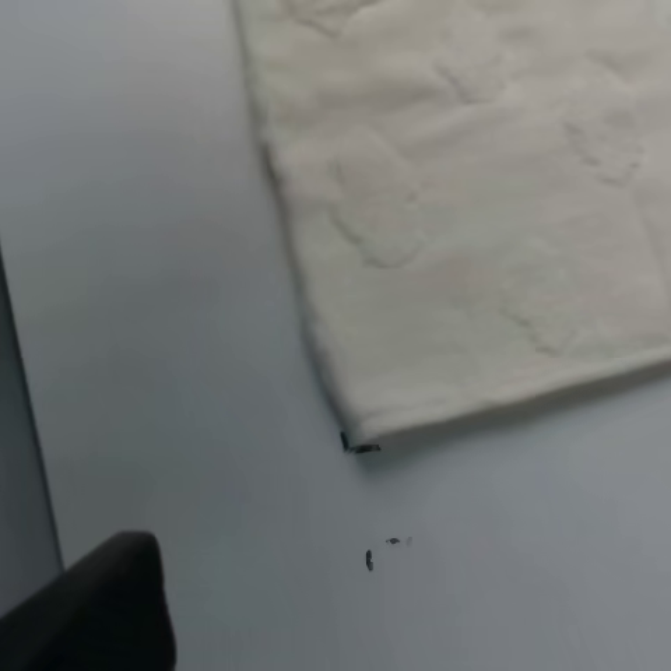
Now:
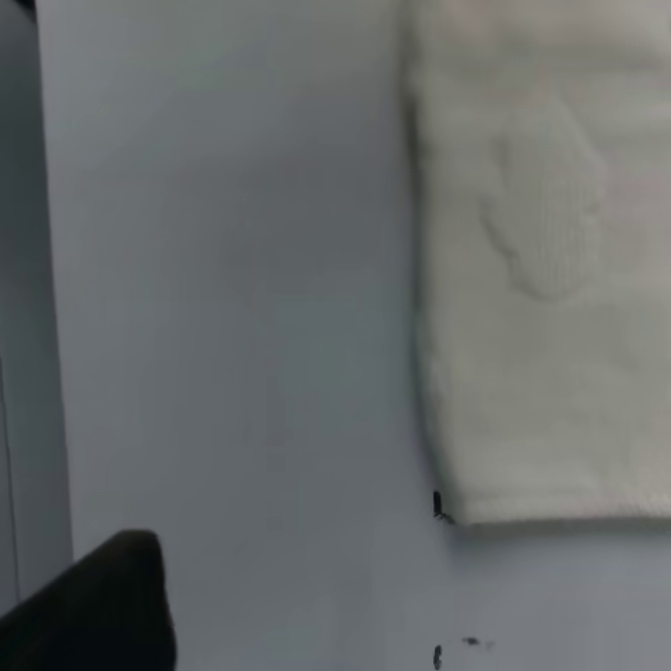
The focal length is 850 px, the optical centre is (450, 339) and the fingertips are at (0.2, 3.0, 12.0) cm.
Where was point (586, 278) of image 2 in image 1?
[417, 247]
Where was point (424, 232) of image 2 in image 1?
[292, 238]
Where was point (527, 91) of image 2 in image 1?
[346, 127]
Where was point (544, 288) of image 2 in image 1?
[388, 260]
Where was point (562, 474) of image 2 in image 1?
[429, 388]
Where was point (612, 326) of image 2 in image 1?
[443, 276]
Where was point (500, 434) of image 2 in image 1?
[376, 368]
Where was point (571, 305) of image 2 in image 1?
[410, 268]
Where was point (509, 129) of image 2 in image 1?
[339, 155]
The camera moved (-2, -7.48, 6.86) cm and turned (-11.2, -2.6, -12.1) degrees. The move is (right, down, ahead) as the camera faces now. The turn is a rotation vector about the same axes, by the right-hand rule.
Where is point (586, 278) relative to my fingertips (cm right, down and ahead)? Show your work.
Match in image 1: (417, 247)
Lens distortion: small
Corrected for the turn = (417, 247) rotated by (11.2, 2.6, 12.1) degrees = (494, 73)
Shift in y = 73 - 278 = -205 px
Pixels from centre = 73 - 339 = -266 px
Depth = (focal length × move down - pixels from centre × move ahead) / shift = (850 × (-7.48) - (-266) × 6.86) / (-205) = (-6358 - (-1824.76)) / (-205) = -4533.24 / (-205) = 22.1 cm
Right of the camera = (x - centre x) × depth / focal length = (586 - 450) × 22.1 / 850 = 3.5 cm
Down from the camera = (y - centre y) × depth / focal length = (278 - 339) × 22.1 / 850 = -1.6 cm
Offset = (right, down, depth) - fingertips = (3.5, -1.6, 22.1) - (0.2, 3.0, 12.0) = (3.3, -4.6, 10.1) cm
Would closing now pinch that exact spot? no
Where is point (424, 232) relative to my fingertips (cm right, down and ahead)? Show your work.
Match in image 1: (292, 238)
Lens distortion: small
Corrected for the turn = (292, 238) rotated by (11.2, 2.6, 12.1) degrees = (369, 37)
Shift in y = 37 - 232 = -195 px
Pixels from centre = 37 - 339 = -302 px
Depth = (focal length × move down - pixels from centre × move ahead) / shift = (850 × (-7.48) - (-302) × 6.86) / (-195) = (-6358 - (-2071.72)) / (-195) = -4286.28 / (-195) = 22.0 cm
Right of the camera = (x - centre x) × depth / focal length = (424 - 450) × 22.0 / 850 = -0.7 cm
Down from the camera = (y - centre y) × depth / focal length = (232 - 339) × 22.0 / 850 = -2.8 cm
Offset = (right, down, depth) - fingertips = (-0.7, -2.8, 22.0) - (0.2, 3.0, 12.0) = (-0.9, -5.8, 10.0) cm
Would closing now pinch that exact spot? no
